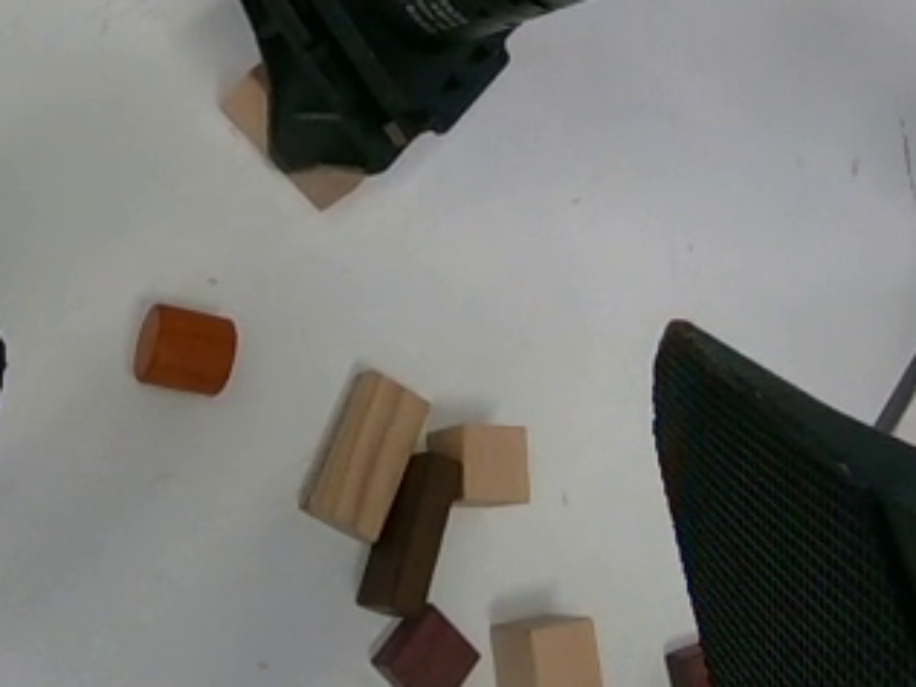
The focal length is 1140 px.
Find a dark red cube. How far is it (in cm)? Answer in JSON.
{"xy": [427, 662], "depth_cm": 42.3}
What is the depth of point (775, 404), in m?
0.11
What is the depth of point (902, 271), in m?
0.62
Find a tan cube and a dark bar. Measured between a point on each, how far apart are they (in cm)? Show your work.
Tan cube: at (479, 465), depth ≈ 44.0 cm
Dark bar: at (410, 534), depth ≈ 42.2 cm
Difference in the image plane ≈ 3.5 cm
Depth difference = 44.0 - 42.2 = 1.8 cm
Total distance = √(difference in the image plane² + depth difference²) = √(3.5² + 1.8²) = 3.9 cm
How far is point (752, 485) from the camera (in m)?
0.11
